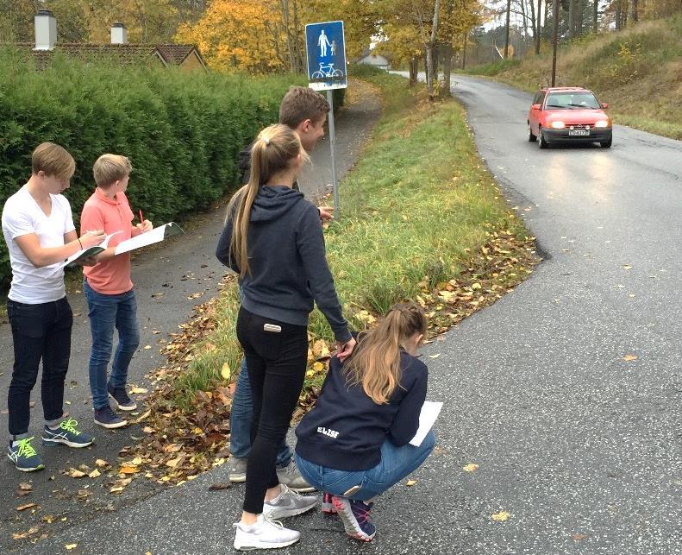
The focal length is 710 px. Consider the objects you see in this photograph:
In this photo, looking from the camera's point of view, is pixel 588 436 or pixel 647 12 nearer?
pixel 588 436

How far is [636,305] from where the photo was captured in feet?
21.0

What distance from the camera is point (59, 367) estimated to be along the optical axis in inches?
177

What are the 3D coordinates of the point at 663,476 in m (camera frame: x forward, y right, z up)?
(3.70, 1.67, -1.03)

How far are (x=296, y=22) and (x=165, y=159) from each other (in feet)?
82.3

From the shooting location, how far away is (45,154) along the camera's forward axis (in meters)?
4.06

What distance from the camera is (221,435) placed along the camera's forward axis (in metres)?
4.75

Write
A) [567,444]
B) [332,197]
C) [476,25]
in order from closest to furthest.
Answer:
1. [567,444]
2. [332,197]
3. [476,25]

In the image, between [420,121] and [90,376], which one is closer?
[90,376]

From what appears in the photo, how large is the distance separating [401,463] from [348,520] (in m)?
0.37

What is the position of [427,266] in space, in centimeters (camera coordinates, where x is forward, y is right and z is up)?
(752, 91, 12)

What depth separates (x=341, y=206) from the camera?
12.2 m

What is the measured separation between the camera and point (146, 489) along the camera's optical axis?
4109 millimetres

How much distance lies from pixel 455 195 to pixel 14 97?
634cm

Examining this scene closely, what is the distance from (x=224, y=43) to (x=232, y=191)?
23712 millimetres

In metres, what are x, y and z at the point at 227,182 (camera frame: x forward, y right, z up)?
(15.59, -2.48, 2.07)

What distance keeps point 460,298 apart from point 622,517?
3.85m

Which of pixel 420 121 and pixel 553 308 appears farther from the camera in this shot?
pixel 420 121

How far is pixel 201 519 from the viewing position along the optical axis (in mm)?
3643

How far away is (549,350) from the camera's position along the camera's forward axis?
218 inches

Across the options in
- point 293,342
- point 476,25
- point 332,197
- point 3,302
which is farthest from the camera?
point 476,25

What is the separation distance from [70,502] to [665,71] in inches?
1503

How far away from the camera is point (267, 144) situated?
3.09 metres
